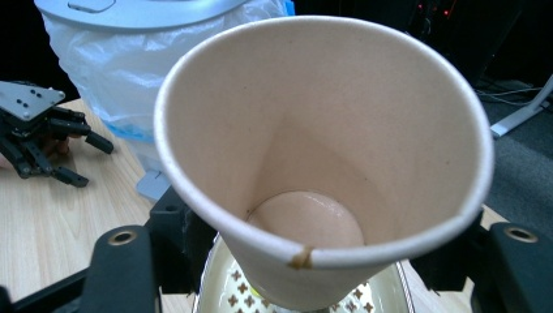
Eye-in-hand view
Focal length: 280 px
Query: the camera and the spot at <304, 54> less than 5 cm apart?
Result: no
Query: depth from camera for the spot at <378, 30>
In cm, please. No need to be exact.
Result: about 8 cm
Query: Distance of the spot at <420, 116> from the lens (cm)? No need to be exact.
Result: about 8 cm
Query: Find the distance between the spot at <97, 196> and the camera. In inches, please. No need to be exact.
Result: about 16 in
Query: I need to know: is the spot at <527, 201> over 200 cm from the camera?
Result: no
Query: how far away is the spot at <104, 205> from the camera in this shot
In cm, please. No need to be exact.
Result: about 39 cm
